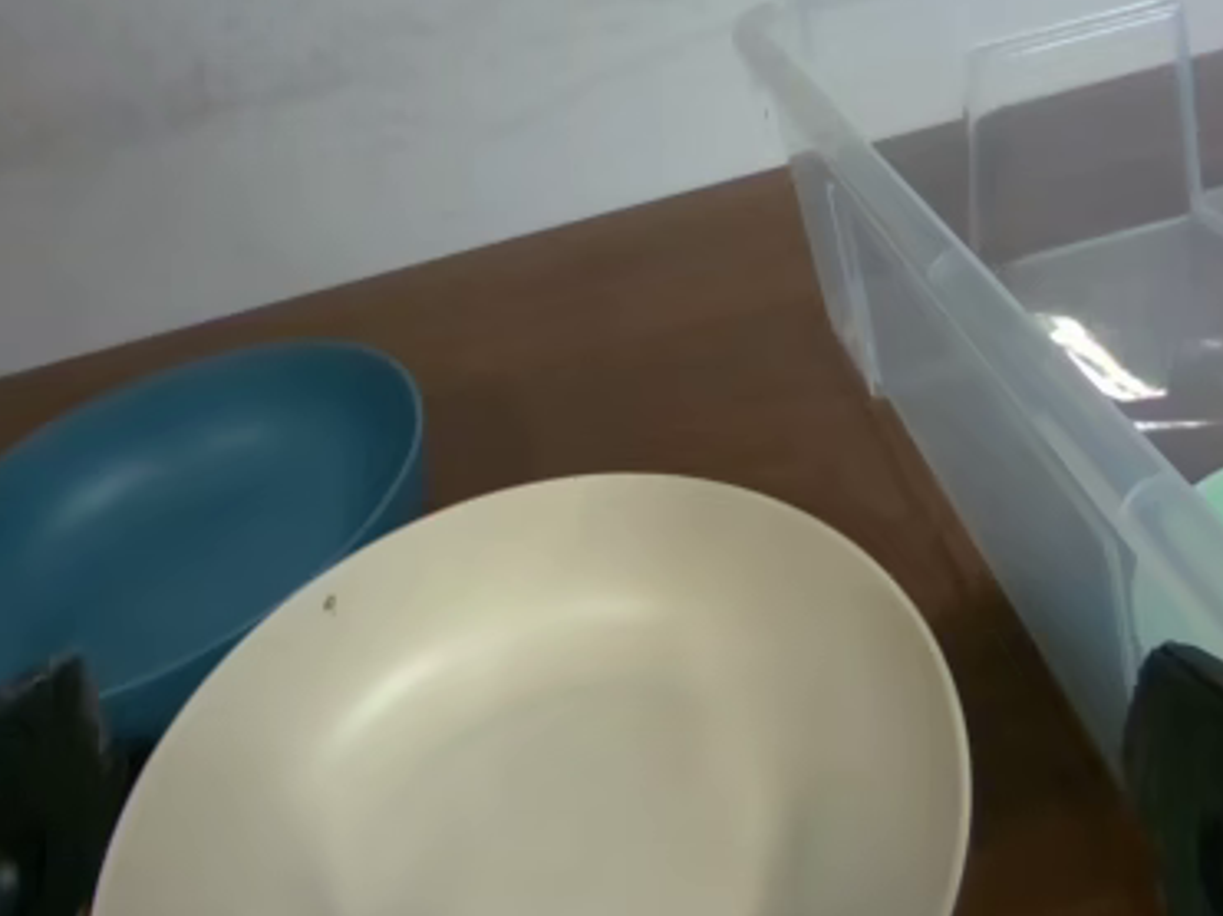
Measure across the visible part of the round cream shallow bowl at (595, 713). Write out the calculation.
Actual size ≈ 19.5 cm
Edge pixels: (192, 698), (954, 698)
Size in the image = 954 - 192 = 762 px
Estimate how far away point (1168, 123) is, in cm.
45.8
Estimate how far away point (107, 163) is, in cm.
56.9
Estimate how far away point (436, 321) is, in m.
0.556
